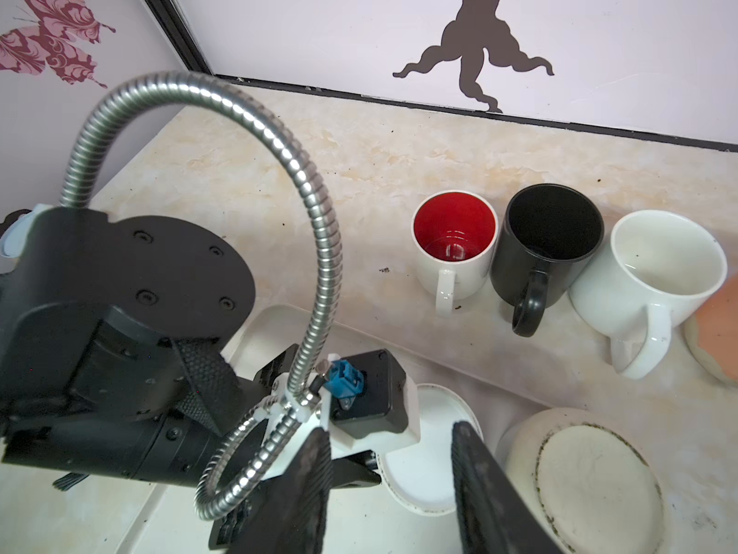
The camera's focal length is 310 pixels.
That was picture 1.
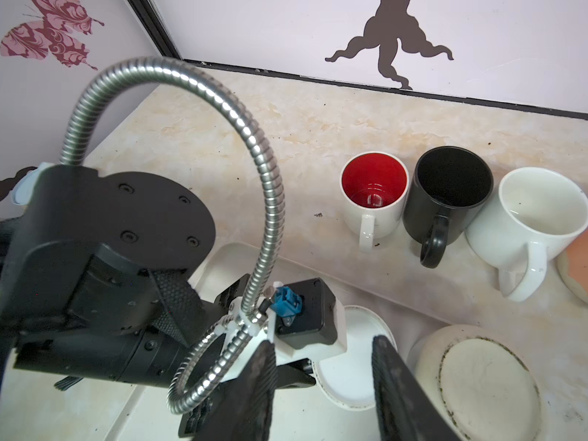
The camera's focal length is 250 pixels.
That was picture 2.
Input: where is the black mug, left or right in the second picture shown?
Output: right
